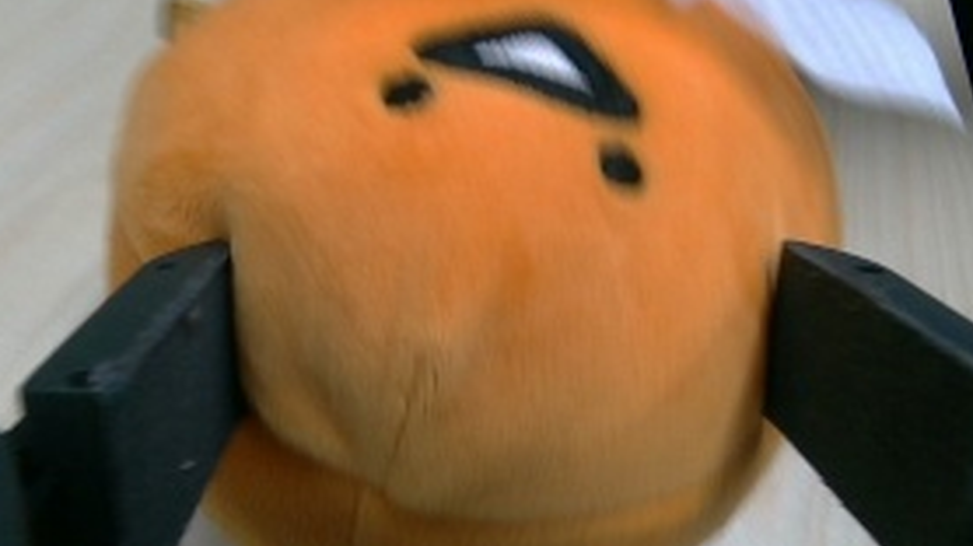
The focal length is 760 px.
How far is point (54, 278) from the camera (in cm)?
18.5
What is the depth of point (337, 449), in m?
0.082
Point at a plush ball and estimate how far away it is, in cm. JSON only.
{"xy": [491, 145], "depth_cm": 8.4}
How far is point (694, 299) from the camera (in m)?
0.089
